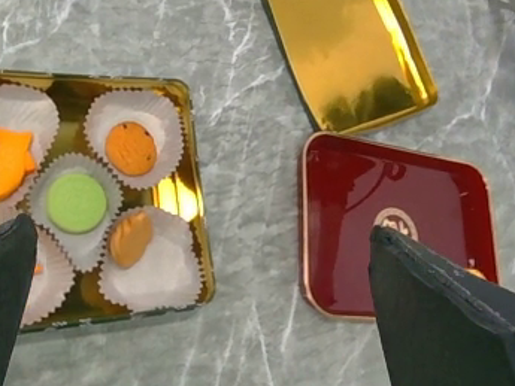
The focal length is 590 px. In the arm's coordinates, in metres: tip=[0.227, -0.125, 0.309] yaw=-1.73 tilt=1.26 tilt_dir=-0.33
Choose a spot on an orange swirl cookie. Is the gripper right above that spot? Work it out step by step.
Orange swirl cookie: at (130, 146)
Where the gripper would land: (12, 314)
Error right in the picture ≈ 0.070 m
Error up in the picture ≈ 0.130 m
Picture right, in the arm's axes = (cos(yaw), sin(yaw)) = (cos(-1.73), sin(-1.73)) = (-0.159, -0.987)
Picture up, in the arm's axes = (-sin(yaw), cos(yaw)) = (0.987, -0.159)
Move = error right × picture right + error up × picture up = 0.070 × (-0.159, -0.987) + 0.130 × (0.987, -0.159) = (0.117, -0.090) m
New position = tip + move = (0.227, -0.125) + (0.117, -0.090) = (0.344, -0.215) m
Length of the move = √(0.117² + (-0.090)²) = 0.148 m
Lined up (within 0.02 m)? 0.148 ≥ 0.02, so no
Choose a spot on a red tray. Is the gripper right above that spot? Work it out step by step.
Red tray: at (360, 184)
Where the gripper would land: (12, 314)
Error right in the picture ≈ 0.303 m
Error up in the picture ≈ 0.137 m
Picture right, in the arm's axes = (cos(yaw), sin(yaw)) = (cos(-1.73), sin(-1.73)) = (-0.159, -0.987)
Picture up, in the arm's axes = (-sin(yaw), cos(yaw)) = (0.987, -0.159)
Move = error right × picture right + error up × picture up = 0.303 × (-0.159, -0.987) + 0.137 × (0.987, -0.159) = (0.087, -0.321) m
New position = tip + move = (0.227, -0.125) + (0.087, -0.321) = (0.314, -0.446) m
Length of the move = √(0.087² + (-0.321)²) = 0.333 m
Lined up (within 0.02 m)? 0.333 ≥ 0.02, so no
